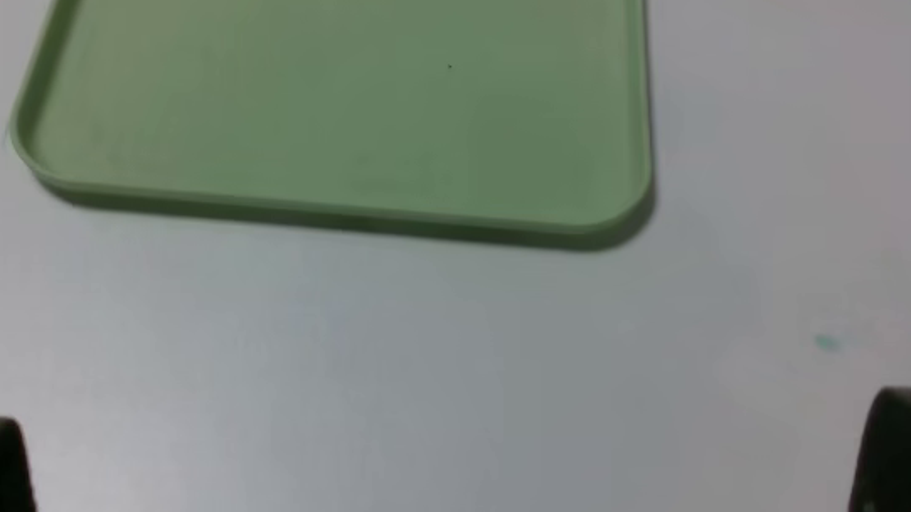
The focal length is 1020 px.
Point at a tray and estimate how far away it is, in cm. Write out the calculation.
Pixel: (346, 22)
Opposite edges: (44, 33), (644, 33)
Span in pixels = 644 - 44 = 600 px
True span ≈ 27.4 cm
Distance from the camera = focal length × true span / span in pixels = 1020 × 27.4 / 600 = 46.6 cm
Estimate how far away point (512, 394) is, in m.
0.39
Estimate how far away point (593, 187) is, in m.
0.43
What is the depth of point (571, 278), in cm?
41.3
